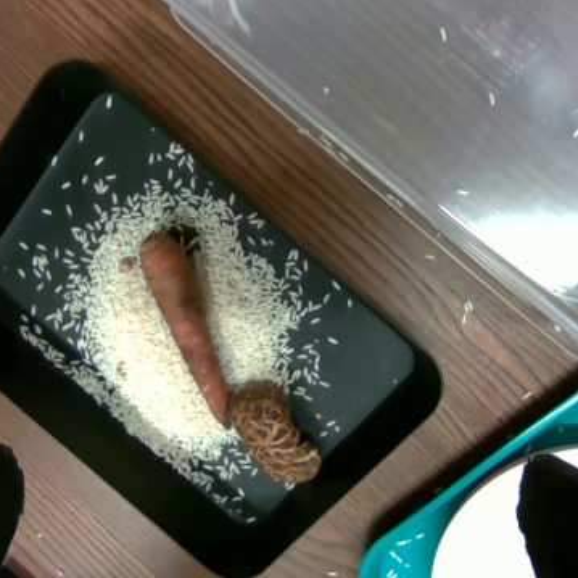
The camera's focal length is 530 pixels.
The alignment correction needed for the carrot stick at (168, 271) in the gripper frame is 6 centimetres to the left and 5 centimetres down.
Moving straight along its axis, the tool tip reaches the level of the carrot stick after 20 centimetres.
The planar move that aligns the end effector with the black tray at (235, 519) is 2 centimetres to the left and 22 centimetres down.
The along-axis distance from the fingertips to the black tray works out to 17 centimetres.
